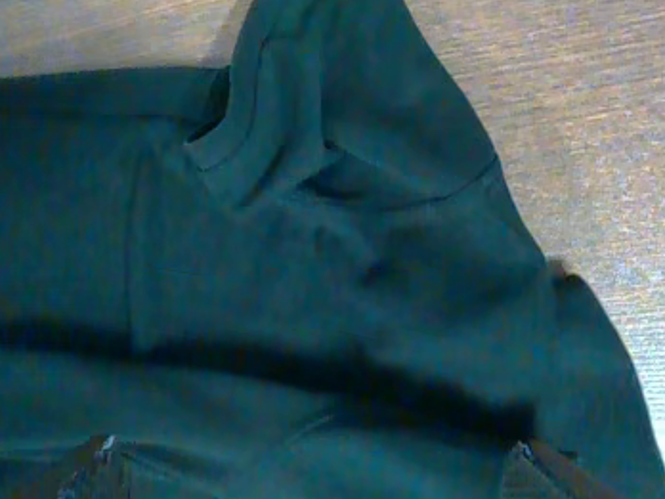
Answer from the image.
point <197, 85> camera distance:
347 millimeters
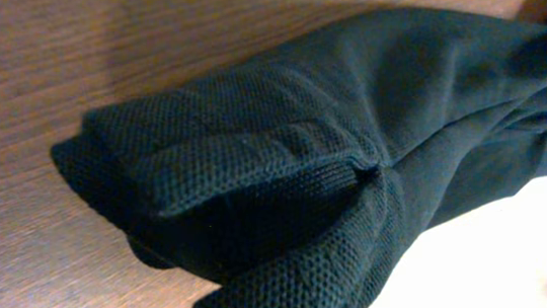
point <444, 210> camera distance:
270 millimeters
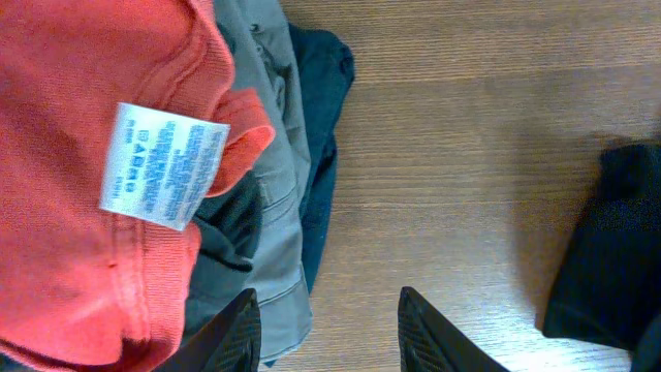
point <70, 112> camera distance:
100 millimeters
